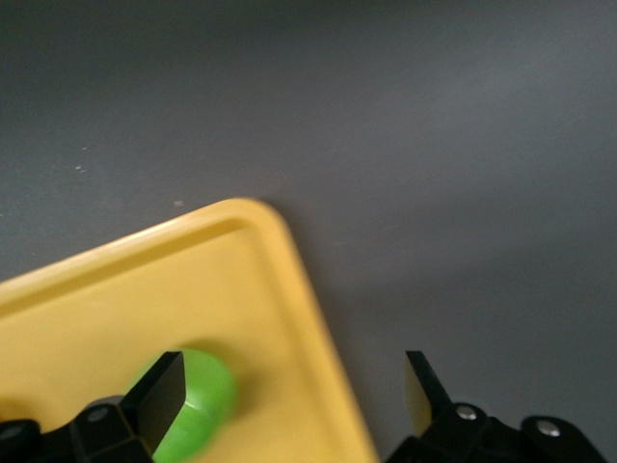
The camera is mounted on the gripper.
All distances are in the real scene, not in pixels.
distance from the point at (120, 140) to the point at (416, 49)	24.9 centimetres
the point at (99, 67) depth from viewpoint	28.6 centimetres
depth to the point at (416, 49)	30.4 centimetres
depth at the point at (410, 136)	30.8 centimetres
